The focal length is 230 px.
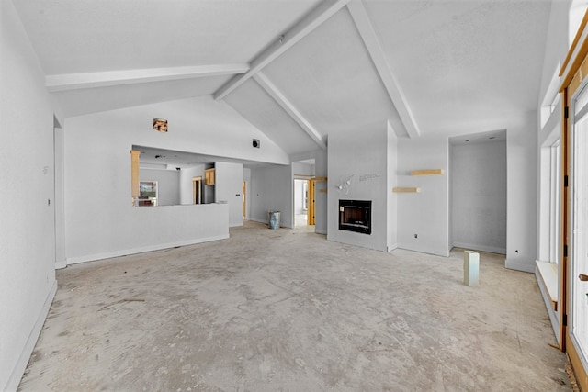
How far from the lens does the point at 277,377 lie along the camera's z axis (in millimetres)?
1674

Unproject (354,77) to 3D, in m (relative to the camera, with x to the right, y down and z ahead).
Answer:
(1.16, -2.28, 4.41)

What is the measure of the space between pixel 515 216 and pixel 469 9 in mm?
3485

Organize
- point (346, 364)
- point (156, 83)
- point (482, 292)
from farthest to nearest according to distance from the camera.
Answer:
point (156, 83), point (482, 292), point (346, 364)

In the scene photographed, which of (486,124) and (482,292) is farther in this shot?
(486,124)

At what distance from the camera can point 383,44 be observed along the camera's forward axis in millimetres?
3629

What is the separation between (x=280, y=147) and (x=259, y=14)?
5273 mm

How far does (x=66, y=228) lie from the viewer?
168 inches

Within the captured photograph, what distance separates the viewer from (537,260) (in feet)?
12.3

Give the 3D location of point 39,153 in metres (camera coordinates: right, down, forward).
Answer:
(-2.64, -0.44, 2.38)

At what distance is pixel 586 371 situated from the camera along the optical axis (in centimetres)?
150

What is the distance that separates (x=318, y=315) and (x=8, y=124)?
305 centimetres

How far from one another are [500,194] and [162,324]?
669 centimetres

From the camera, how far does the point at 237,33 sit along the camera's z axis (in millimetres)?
3246

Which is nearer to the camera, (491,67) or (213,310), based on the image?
(213,310)

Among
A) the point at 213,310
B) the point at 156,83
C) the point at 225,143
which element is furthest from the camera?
the point at 225,143

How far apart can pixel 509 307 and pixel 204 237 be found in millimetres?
6111

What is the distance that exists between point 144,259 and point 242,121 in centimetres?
453

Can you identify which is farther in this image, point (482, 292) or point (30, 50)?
point (482, 292)

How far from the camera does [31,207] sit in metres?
2.10

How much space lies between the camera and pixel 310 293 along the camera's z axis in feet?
10.0

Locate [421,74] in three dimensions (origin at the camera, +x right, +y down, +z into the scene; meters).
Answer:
(2.16, -2.06, 3.90)

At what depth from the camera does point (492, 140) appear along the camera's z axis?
5082 millimetres
